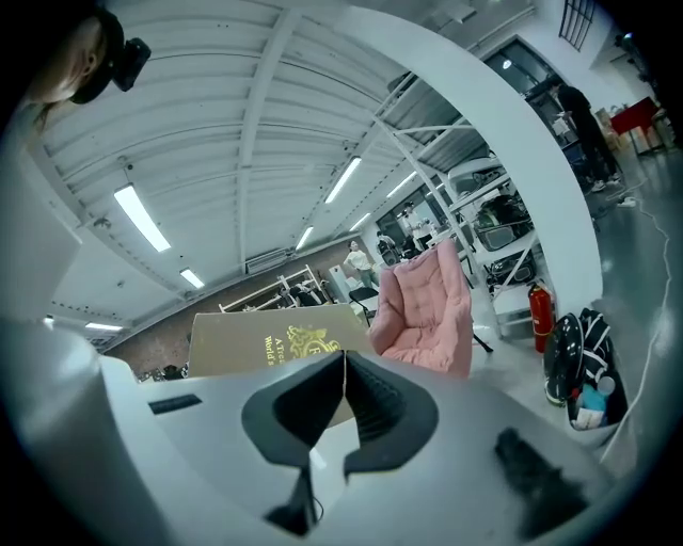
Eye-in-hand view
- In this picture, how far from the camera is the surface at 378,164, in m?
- 3.4 metres
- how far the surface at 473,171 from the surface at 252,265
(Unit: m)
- 5.1 metres
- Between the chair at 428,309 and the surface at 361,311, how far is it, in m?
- 1.3 metres
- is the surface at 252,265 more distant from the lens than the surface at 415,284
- Yes
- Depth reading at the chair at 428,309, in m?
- 1.0 metres
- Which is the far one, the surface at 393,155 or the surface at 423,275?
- The surface at 393,155
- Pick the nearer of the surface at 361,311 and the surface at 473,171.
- The surface at 473,171
